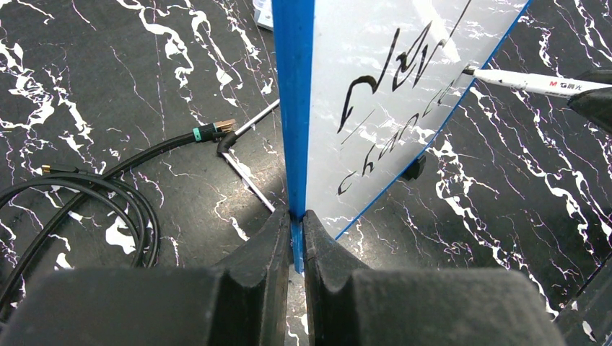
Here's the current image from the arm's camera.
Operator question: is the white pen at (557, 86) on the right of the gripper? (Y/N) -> Y
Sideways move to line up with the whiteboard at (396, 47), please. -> 30 mm to the right
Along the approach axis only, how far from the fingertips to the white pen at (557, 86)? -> roughly 68 mm
